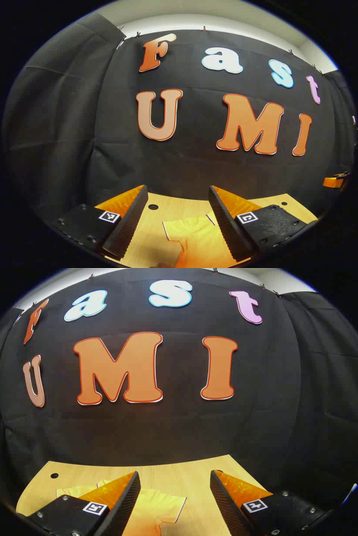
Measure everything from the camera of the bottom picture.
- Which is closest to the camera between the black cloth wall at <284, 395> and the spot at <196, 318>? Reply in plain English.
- The spot at <196, 318> is nearer the lens.
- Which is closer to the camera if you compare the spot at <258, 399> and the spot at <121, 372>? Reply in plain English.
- The spot at <121, 372> is the nearer one.
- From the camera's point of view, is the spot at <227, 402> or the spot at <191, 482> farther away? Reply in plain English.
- the spot at <227, 402>
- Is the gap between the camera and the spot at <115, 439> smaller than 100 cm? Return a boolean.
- true
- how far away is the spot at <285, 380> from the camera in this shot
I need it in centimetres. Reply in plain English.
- I'd estimate 60.3 cm.
